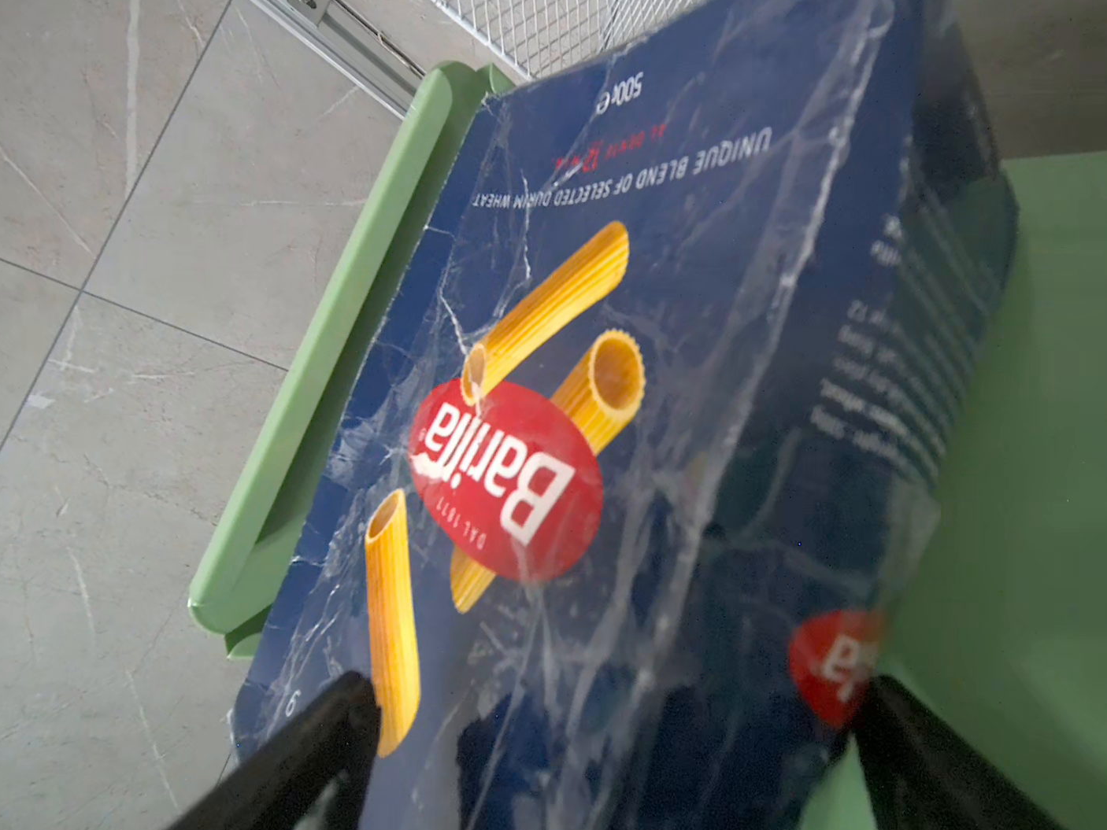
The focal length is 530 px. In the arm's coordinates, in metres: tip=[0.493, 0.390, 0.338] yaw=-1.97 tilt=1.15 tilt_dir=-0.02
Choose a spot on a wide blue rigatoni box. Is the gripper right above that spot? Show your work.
Wide blue rigatoni box: at (633, 333)
Spot straight below the gripper: (612, 696)
Error right in the picture: about 0.023 m
Error up in the picture: about 0.051 m
Picture right, in the arm's axes = (cos(yaw), sin(yaw)) = (cos(-1.97), sin(-1.97)) = (-0.389, -0.921)
Picture up, in the arm's axes = (-sin(yaw), cos(yaw)) = (0.921, -0.389)
Move = error right * picture right + error up * picture up = 0.023 * (-0.389, -0.921) + 0.051 * (0.921, -0.389) = (0.038, -0.041) m
Target = tip + move = (0.493, 0.390) + (0.038, -0.041) = (0.531, 0.349) m
Distance to move = sqrt(0.038^2 + (-0.041)^2) = 0.056 m
Lined up (within 0.02 m)? 0.056 >= 0.02, so no
